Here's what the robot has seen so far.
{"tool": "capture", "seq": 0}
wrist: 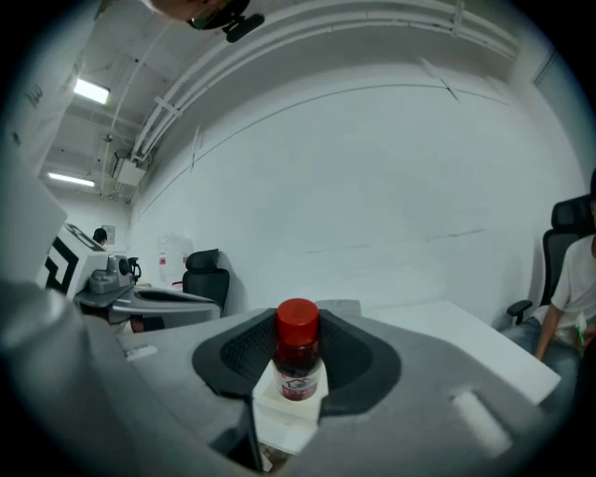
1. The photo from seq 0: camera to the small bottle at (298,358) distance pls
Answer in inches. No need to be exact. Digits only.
4
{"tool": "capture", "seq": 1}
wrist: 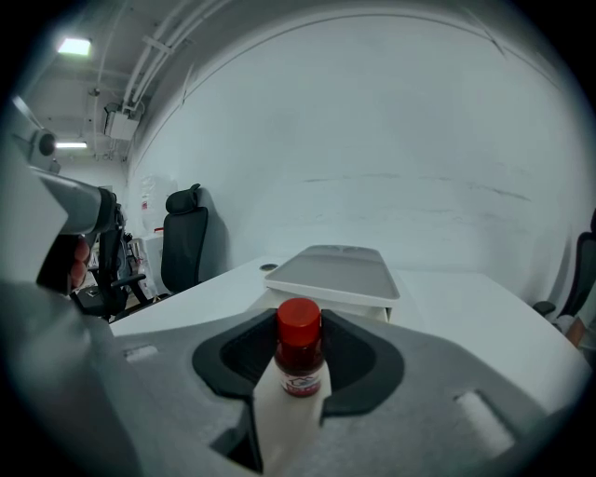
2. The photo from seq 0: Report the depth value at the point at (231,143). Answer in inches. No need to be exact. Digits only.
41
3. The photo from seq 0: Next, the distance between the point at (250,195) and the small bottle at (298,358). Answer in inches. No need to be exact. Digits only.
38
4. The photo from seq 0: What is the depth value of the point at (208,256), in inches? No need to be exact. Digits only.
35
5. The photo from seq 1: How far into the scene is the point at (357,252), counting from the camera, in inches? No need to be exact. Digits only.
14
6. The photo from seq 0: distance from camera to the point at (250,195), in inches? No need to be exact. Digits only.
36
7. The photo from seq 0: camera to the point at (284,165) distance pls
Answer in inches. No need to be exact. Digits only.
33
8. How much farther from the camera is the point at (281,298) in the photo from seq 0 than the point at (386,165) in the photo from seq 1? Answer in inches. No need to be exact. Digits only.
15
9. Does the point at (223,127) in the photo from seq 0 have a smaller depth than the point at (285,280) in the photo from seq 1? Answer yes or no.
No
